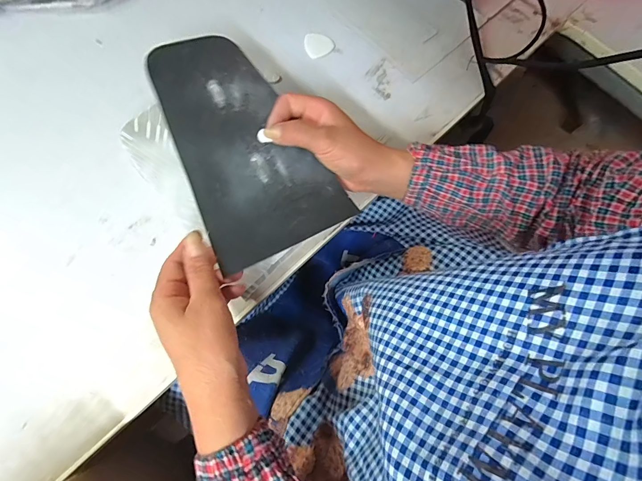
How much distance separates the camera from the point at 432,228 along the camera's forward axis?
1.485 feet

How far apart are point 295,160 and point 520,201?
8.63 inches

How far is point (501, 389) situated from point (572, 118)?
1.123m

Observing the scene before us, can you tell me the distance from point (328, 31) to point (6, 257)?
50.8 cm

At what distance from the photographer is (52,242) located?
41.2 centimetres

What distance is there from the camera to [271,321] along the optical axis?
0.511 m

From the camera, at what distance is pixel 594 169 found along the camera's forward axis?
312 mm

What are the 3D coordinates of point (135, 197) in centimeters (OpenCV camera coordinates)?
(-21.7, -5.1, 41.3)

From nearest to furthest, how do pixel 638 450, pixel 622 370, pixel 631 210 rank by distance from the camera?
pixel 638 450 < pixel 622 370 < pixel 631 210

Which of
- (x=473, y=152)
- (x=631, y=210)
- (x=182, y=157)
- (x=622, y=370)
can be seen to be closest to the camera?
(x=622, y=370)

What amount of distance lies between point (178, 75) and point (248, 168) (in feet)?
0.398

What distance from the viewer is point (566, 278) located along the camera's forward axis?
213 millimetres

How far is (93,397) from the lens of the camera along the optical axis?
36.4cm

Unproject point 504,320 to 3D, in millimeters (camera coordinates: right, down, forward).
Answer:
(120, 53, 230)

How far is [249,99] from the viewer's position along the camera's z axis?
0.355 m

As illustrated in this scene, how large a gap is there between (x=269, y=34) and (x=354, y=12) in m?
0.130

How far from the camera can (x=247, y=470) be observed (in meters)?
0.238

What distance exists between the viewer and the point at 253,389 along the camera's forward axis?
1.334ft

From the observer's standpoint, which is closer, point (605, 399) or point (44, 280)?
point (605, 399)

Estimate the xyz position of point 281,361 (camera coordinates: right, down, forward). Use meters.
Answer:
(-0.048, 0.147, 0.427)

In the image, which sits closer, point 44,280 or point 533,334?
point 533,334

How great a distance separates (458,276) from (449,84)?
33.6 cm

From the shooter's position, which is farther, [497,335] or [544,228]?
[544,228]
